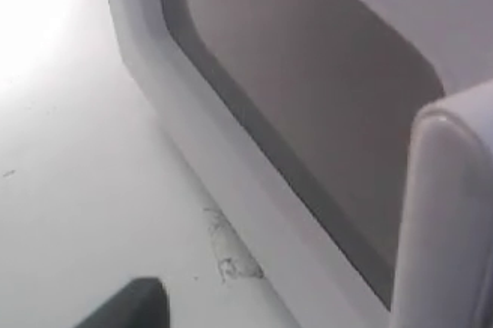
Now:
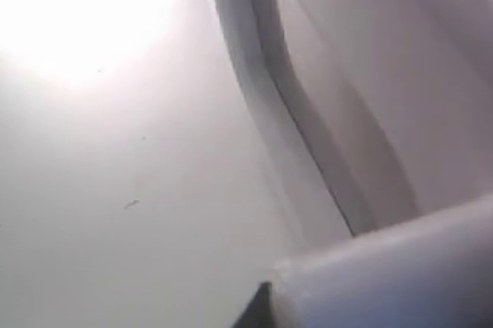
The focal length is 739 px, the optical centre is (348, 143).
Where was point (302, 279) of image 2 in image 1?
moved
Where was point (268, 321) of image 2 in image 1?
on the gripper
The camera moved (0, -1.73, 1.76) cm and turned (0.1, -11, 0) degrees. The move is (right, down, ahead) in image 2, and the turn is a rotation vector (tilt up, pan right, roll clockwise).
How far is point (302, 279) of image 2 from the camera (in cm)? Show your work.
Same point in image 1: it moved, so can't triangulate
Estimated depth ≈ 8.3 cm
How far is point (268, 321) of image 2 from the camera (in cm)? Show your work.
Same point in image 1: it moves with the camera, so can't triangulate
Estimated depth ≈ 9.8 cm
